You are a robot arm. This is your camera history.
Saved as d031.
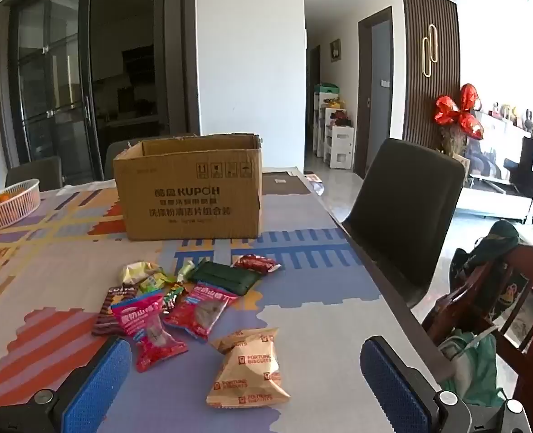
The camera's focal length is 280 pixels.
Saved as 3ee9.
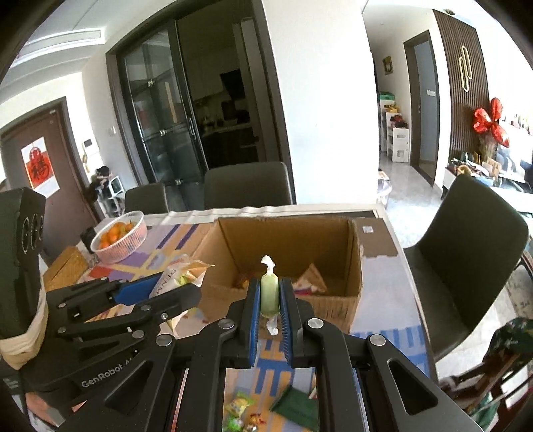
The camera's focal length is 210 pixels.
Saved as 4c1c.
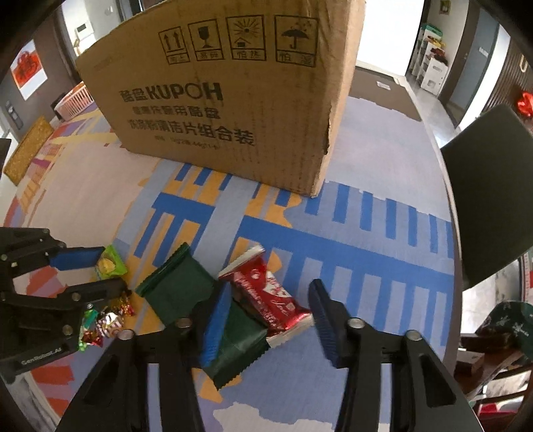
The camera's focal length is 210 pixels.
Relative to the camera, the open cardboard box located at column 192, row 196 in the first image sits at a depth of 42.0 cm.
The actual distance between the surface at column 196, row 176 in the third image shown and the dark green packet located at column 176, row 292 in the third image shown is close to 10.5 cm.
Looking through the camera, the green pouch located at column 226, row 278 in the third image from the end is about 34.6 cm away.
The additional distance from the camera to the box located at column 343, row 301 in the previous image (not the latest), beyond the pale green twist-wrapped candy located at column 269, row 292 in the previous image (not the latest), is 8.2 cm.
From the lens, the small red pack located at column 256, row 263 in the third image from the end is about 36.6 cm away.
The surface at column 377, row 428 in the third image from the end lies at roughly 16.7 cm from the camera.
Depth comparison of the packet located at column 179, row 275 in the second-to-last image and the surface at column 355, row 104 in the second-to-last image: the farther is the surface at column 355, row 104 in the second-to-last image.
